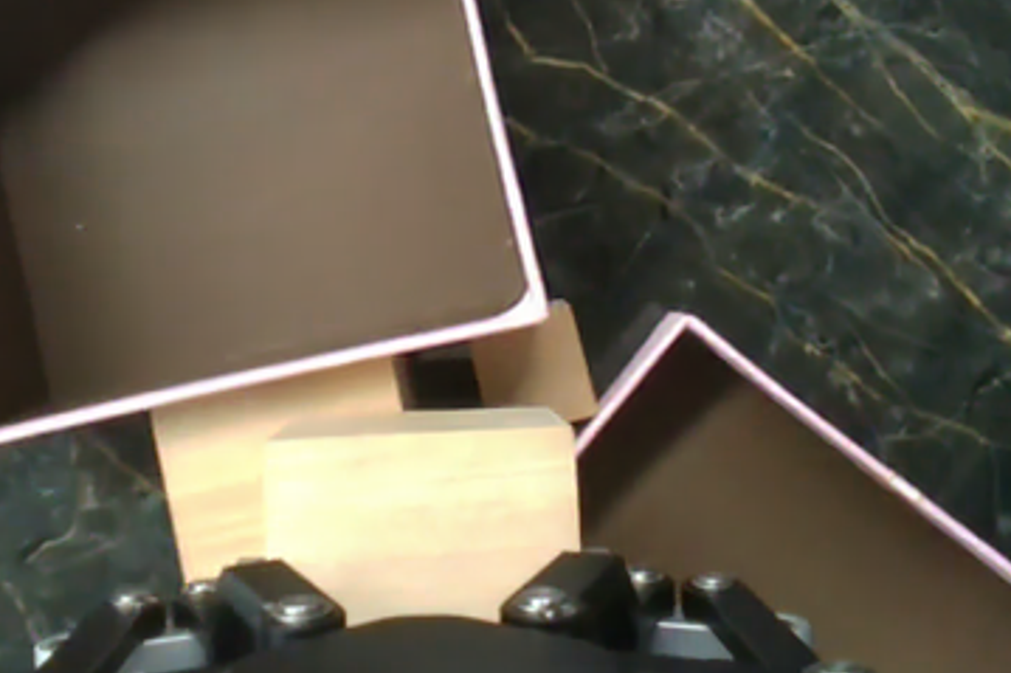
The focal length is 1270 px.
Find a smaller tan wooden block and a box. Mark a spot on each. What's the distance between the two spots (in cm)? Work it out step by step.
Smaller tan wooden block: pixel (528, 359), depth ≈ 33.3 cm
Box: pixel (195, 159), depth ≈ 36.4 cm
Difference across the image ≈ 10.8 cm
Depth difference = 36.4 - 33.3 = 3.1 cm
Straight-line distance = √(difference across the image² + depth difference²) = √(10.8² + 3.1²) = 11.2 cm
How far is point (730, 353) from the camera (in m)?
0.333
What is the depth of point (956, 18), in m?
0.360
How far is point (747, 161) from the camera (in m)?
0.361
